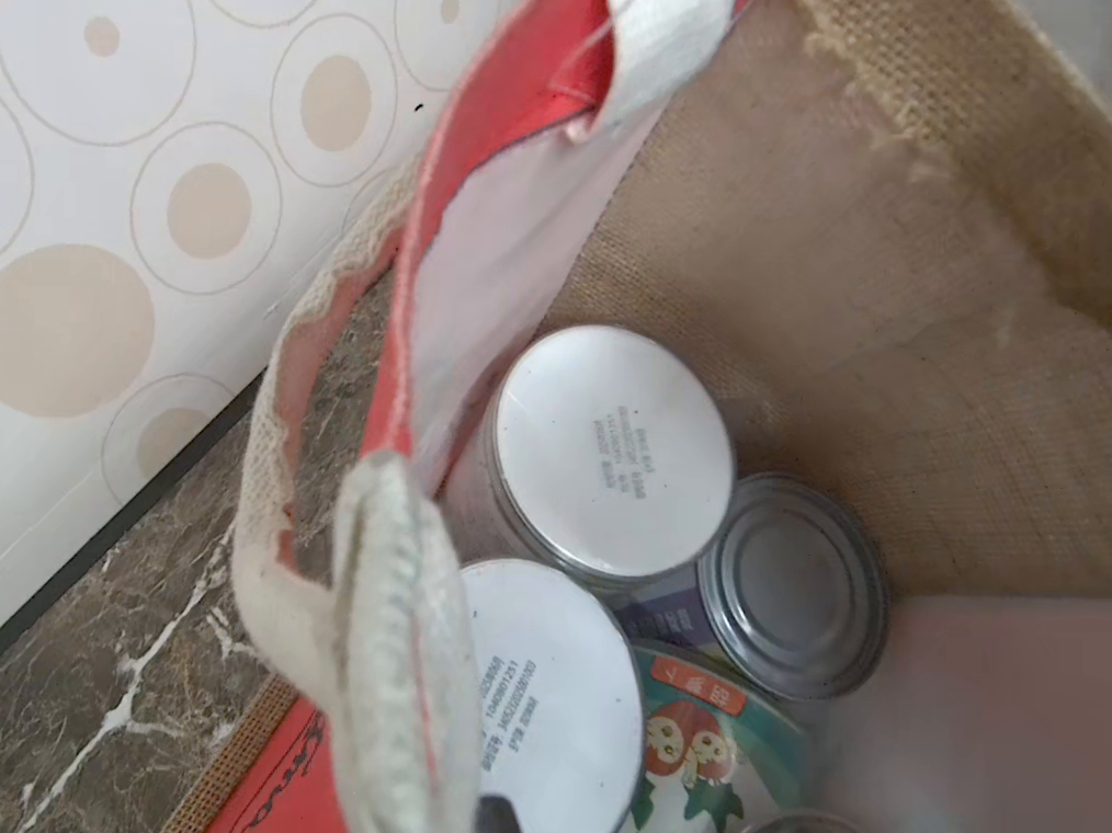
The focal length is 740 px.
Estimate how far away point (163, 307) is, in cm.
47.8
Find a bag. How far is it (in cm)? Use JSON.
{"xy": [818, 179], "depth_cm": 17.7}
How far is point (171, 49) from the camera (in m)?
0.410
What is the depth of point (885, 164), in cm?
16.5
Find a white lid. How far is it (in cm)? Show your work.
Location: (605, 430)
Edges: (572, 328), (654, 573)
Size in the image = sqrt((654 - 572)^2 + (573 - 328)^2) = 258 px
Real size: about 8.2 cm
Depth = focal length * real size / size in the image = 740 * 8.2 / 258 = 23.5 cm
